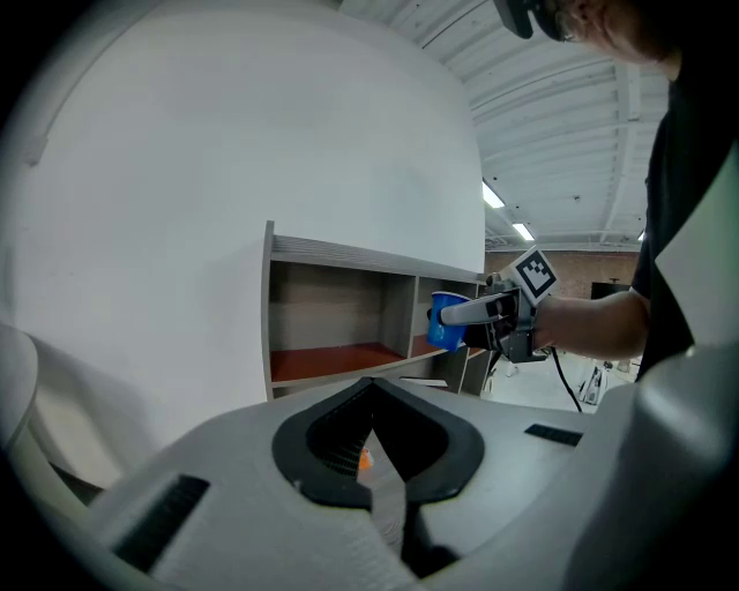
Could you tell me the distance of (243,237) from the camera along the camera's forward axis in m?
0.322

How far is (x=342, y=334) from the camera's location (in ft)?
1.513

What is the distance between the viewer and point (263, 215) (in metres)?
0.337

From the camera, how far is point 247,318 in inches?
13.49

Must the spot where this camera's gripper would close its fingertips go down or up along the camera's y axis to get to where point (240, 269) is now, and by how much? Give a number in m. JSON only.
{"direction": "up", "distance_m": 0.104}

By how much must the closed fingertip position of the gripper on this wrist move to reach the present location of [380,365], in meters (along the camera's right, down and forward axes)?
(0.017, 0.111, 0.265)

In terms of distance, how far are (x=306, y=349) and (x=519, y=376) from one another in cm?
322.4

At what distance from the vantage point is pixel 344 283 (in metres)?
0.455

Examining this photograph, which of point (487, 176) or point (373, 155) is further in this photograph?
point (487, 176)

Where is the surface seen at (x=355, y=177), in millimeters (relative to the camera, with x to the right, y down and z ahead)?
(-41, -324, 435)

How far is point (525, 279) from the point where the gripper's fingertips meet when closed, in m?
0.222

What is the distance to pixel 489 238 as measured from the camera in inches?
176.49

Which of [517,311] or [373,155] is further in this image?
[373,155]

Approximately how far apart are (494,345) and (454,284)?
434 mm

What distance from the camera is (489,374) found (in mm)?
1045

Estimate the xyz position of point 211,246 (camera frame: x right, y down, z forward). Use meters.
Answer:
(-0.335, -0.098, 0.290)

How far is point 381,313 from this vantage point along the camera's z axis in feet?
1.681

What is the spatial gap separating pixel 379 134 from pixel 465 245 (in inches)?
22.87

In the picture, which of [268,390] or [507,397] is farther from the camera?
[507,397]

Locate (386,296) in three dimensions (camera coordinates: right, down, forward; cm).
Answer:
(4.8, 1.0, 49.7)

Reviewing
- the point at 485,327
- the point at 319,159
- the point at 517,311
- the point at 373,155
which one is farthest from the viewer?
the point at 373,155

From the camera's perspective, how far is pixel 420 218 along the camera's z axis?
570 mm

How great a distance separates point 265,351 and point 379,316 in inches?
13.29

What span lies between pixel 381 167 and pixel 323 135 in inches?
7.68

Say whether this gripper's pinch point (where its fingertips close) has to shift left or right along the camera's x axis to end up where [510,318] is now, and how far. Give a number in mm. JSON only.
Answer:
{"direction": "right", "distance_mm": 185}

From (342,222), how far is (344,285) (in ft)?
0.549

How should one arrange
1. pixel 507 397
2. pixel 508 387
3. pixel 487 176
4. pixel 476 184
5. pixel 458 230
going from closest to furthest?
pixel 458 230 → pixel 476 184 → pixel 507 397 → pixel 508 387 → pixel 487 176
